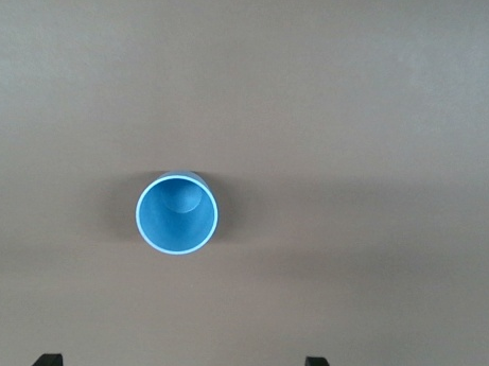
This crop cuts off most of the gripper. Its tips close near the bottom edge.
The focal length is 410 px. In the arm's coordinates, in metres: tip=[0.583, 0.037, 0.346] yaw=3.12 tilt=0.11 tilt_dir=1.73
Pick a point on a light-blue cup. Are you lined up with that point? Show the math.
Light-blue cup: at (177, 214)
Spot straight below the gripper: (196, 201)
Error right in the picture ≈ -0.024 m
Error up in the picture ≈ -0.015 m
Picture right, in the arm's axes = (cos(yaw), sin(yaw)) = (cos(3.12), sin(3.12)) = (-1.000, 0.022)
Picture up, in the arm's axes = (-sin(yaw), cos(yaw)) = (-0.022, -1.000)
Move = error right × picture right + error up × picture up = -0.024 × (-1.000, 0.022) + (-0.015) × (-0.022, -1.000) = (0.024, 0.014) m
New position = tip + move = (0.583, 0.037) + (0.024, 0.014) = (0.607, 0.051) m
Distance to move = √(0.024² + 0.014²) = 0.028 m
Lined up (within 0.02 m)? 0.028 ≥ 0.02, so no
